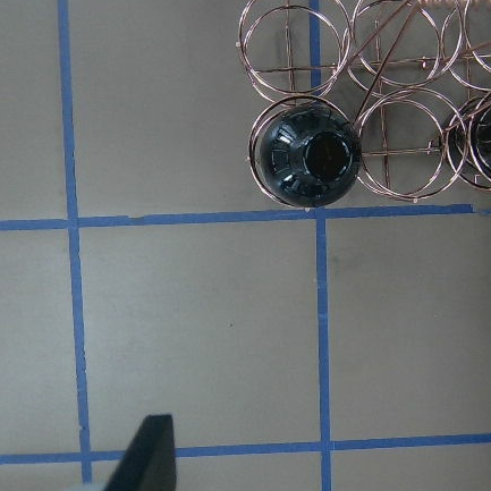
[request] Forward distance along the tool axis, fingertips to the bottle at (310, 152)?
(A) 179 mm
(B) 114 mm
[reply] B
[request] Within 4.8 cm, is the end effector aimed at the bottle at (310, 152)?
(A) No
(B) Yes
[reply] A
